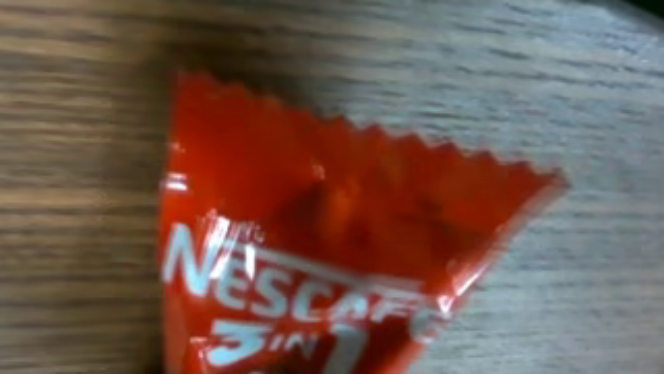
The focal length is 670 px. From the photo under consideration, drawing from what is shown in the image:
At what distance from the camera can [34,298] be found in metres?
0.074

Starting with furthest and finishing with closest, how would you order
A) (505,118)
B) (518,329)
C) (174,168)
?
1. (518,329)
2. (505,118)
3. (174,168)

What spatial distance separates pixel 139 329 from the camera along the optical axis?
0.082 meters

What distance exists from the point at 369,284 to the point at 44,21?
3.9 cm

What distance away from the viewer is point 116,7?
0.198 ft

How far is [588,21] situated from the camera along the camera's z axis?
0.081 metres

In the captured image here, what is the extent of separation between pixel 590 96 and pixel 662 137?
0.016 m

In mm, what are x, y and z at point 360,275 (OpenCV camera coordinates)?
(3, 8, 64)

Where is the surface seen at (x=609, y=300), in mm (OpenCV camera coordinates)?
(44, 18, 114)

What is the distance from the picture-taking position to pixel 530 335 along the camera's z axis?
11.2 cm

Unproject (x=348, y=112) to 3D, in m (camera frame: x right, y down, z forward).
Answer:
(0.002, -0.008, 0.076)

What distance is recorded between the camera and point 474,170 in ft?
0.224

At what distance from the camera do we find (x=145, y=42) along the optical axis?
0.207ft

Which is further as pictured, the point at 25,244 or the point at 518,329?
the point at 518,329

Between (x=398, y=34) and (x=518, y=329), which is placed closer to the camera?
(x=398, y=34)

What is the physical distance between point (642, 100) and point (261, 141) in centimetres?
5.4

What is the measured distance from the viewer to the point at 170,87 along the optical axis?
2.62 inches

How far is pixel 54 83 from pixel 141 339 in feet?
0.120

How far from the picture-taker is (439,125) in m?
0.082

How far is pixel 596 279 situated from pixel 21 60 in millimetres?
89

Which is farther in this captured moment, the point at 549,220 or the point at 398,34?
the point at 549,220

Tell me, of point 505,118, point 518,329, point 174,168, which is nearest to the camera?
point 174,168
